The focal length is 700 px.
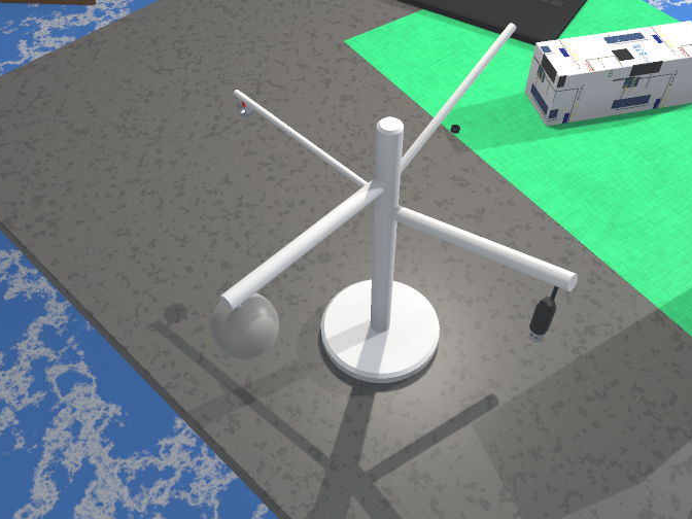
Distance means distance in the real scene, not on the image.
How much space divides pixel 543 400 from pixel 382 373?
136mm

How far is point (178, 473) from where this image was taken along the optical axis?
1177 millimetres

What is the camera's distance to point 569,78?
75.1 centimetres

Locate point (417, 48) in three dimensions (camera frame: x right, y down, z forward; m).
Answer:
(0.092, -0.271, 0.897)

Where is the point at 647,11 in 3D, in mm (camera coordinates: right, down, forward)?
(410, -337, 946)

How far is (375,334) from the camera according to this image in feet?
1.99

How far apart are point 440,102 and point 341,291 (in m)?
0.31

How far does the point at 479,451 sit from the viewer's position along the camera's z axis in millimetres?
552

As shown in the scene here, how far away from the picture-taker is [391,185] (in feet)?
1.54

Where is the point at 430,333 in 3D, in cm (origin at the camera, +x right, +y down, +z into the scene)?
(7.4, 6.4, 60.6)

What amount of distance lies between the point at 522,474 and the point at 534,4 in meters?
0.66

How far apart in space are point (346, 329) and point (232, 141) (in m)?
0.29

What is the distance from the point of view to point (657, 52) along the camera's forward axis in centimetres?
77.1

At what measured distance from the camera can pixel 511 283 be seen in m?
0.66

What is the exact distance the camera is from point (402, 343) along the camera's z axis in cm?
60.0

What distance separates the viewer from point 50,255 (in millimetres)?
684

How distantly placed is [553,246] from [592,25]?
405mm

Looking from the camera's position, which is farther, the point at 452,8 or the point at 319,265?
the point at 452,8

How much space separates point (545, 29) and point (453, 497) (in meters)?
0.63
